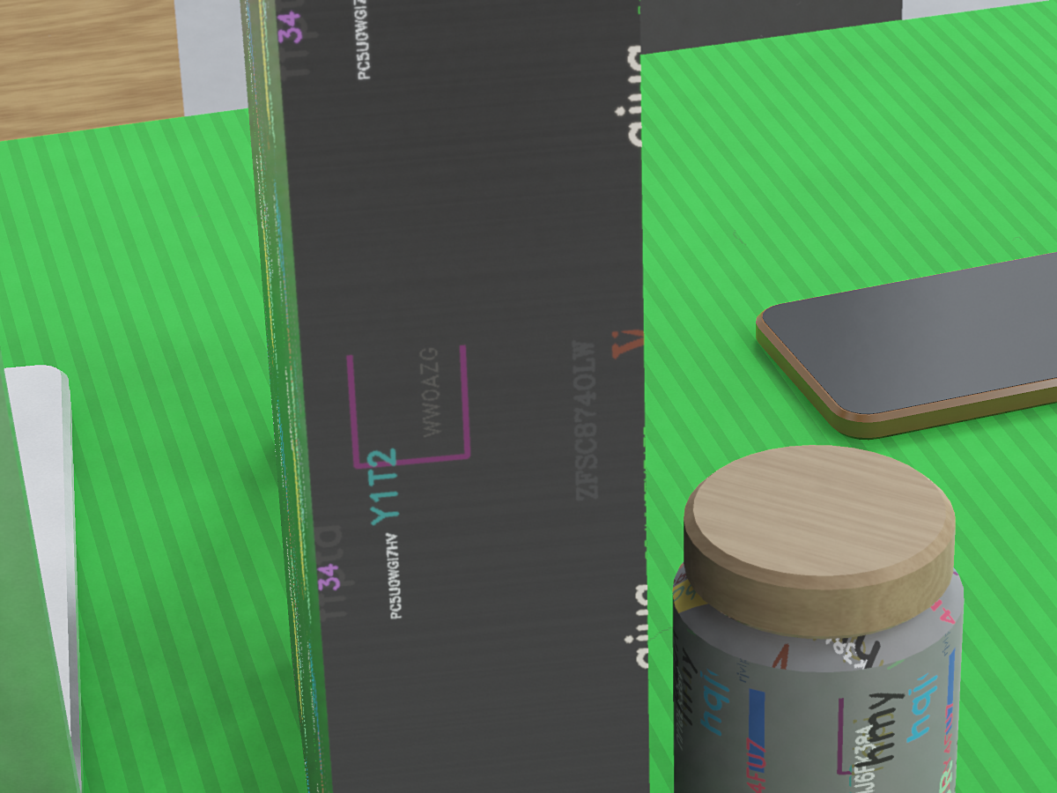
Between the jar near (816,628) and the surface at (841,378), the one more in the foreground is the jar near (816,628).
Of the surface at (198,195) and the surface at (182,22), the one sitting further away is the surface at (182,22).
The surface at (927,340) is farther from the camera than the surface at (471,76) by 17.4 inches.
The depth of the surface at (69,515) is 33.2 inches.
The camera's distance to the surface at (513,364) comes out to 19.8 inches.
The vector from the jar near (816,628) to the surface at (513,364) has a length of 5.7 inches.
